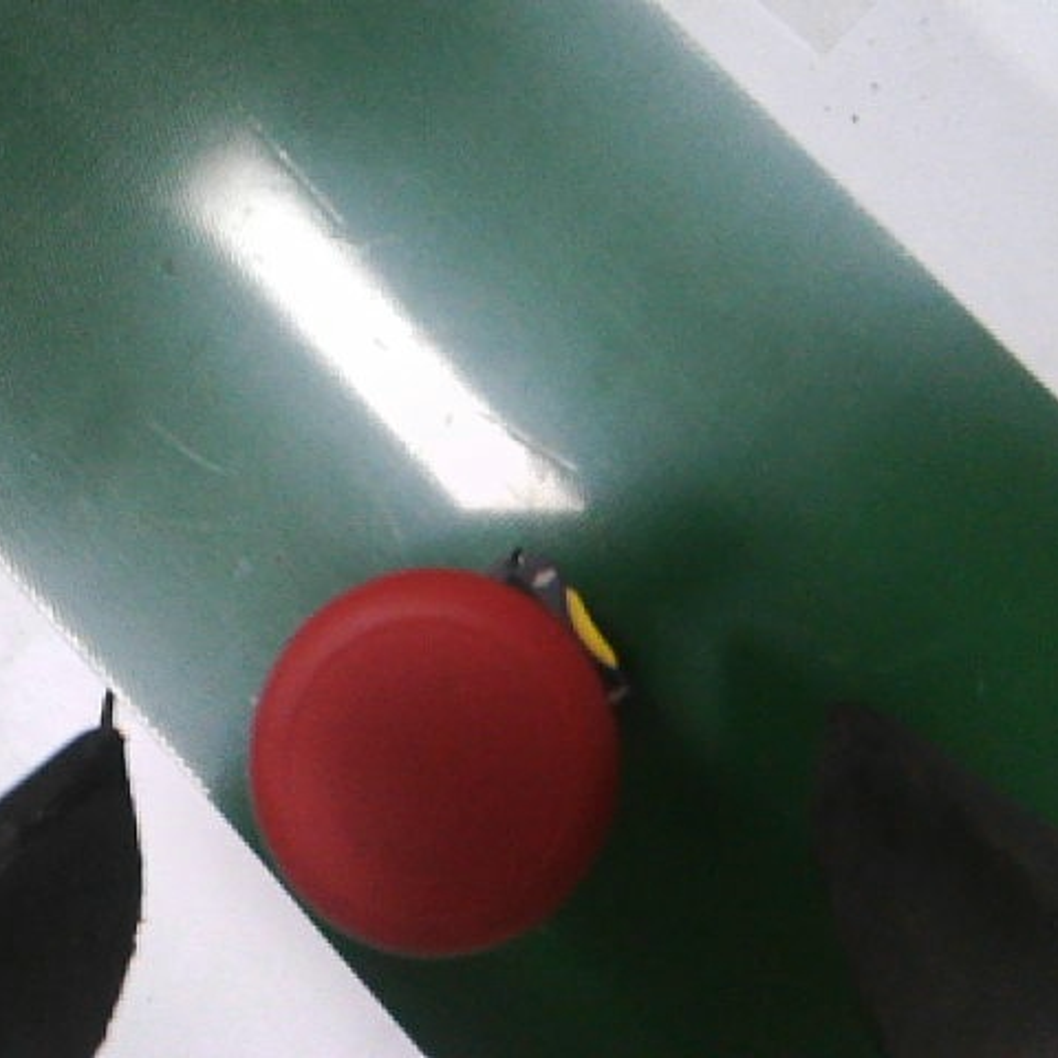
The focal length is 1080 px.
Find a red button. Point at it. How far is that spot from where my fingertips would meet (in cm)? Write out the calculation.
Where the fingertips would meet: pixel (493, 801), depth ≈ 11.7 cm
Red button: pixel (435, 739), depth ≈ 11.5 cm
Ahead = object depth − fingertip depth = 11.5 − 11.7 = -0.2 cm
Right of the fingertips ≈ -0.6 cm
Down from the fingertips ≈ -0.7 cm
Straight-line distance = √(ahead² + right² + down²) = √((-0.2)² + (-0.6)² + (-0.7)²) = 0.9 cm
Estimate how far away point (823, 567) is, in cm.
17.7
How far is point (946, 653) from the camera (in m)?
0.175
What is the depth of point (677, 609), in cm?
17.9
